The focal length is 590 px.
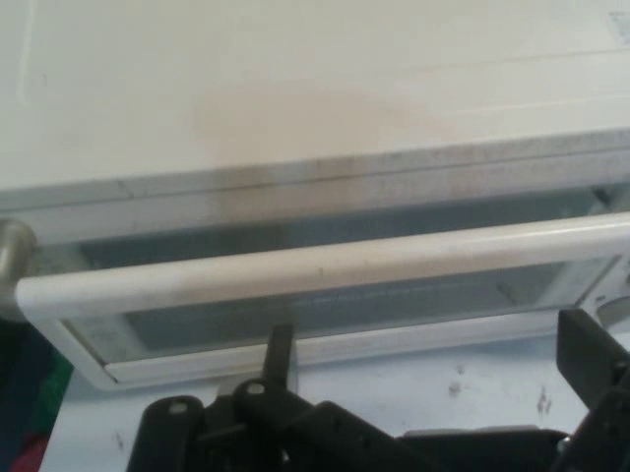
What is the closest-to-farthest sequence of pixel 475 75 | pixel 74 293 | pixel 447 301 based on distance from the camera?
pixel 74 293 → pixel 475 75 → pixel 447 301

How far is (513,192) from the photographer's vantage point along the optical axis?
33.7 centimetres

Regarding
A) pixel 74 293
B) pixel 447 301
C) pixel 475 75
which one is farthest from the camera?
pixel 447 301

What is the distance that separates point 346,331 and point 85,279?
0.832 feet

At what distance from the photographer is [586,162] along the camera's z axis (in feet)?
1.064

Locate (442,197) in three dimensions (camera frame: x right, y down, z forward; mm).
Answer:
(70, -21, 331)

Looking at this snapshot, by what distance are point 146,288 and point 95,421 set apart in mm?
297

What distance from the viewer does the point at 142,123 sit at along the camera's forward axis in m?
0.306

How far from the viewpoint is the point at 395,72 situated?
1.064ft

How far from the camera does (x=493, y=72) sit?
0.324 m

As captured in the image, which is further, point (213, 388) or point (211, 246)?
point (213, 388)

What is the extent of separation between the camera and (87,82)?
0.320 meters

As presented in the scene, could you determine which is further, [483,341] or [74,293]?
[483,341]

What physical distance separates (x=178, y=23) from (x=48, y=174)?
0.391ft

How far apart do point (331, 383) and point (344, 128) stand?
11.82 inches

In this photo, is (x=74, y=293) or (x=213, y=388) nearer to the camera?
(x=74, y=293)

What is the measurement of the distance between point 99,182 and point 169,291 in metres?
0.064

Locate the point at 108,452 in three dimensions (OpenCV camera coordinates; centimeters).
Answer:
(-17.3, 18.3, 50.4)

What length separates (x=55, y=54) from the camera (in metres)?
0.331

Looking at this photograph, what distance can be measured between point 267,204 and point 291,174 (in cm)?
2.5

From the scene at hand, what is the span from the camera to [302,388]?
21.07 inches

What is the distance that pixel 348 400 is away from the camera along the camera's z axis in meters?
0.530

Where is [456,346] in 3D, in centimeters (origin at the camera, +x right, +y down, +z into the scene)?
(13.1, 10.4, 55.7)
